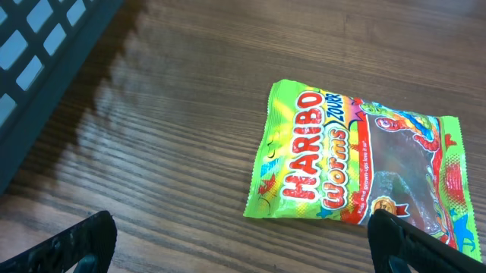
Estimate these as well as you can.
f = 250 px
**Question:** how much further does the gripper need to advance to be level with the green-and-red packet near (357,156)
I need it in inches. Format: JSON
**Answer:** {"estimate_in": 3.5}

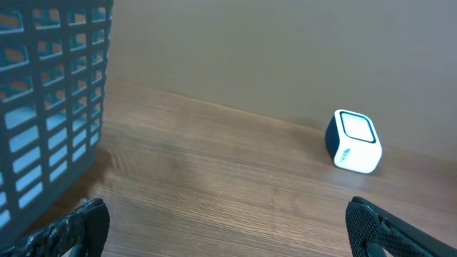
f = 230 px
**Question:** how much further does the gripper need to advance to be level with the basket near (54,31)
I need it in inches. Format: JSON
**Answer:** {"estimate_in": 5.3}

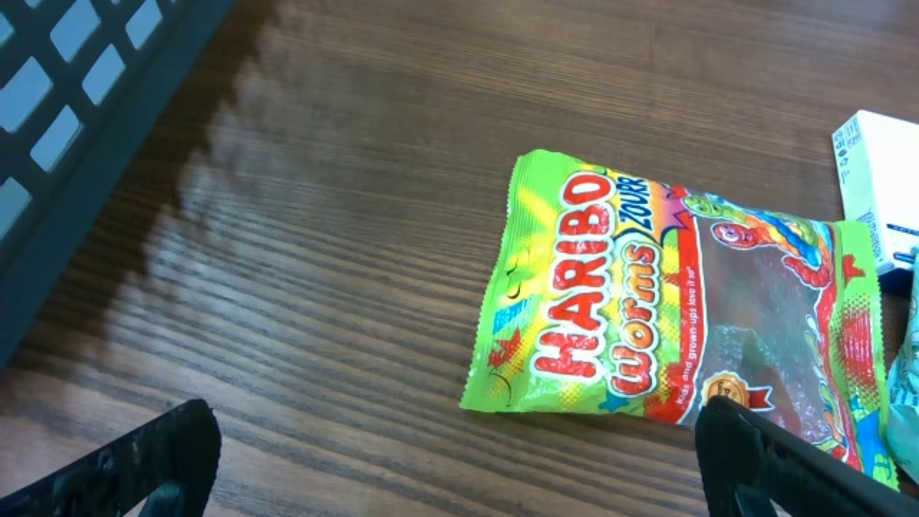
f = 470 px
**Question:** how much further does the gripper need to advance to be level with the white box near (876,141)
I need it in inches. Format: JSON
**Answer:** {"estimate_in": 7.5}

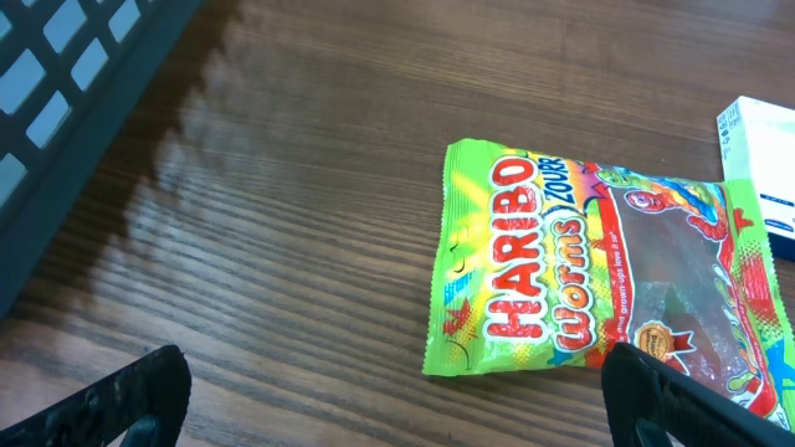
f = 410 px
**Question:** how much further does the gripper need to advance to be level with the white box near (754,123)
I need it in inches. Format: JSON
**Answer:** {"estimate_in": 7.5}

